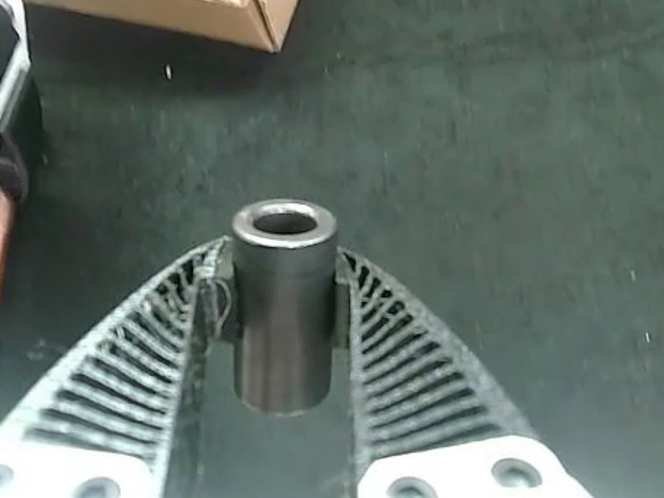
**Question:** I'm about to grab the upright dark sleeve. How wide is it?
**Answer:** 19 millimetres

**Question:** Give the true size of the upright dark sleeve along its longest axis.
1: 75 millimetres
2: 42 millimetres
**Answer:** 2

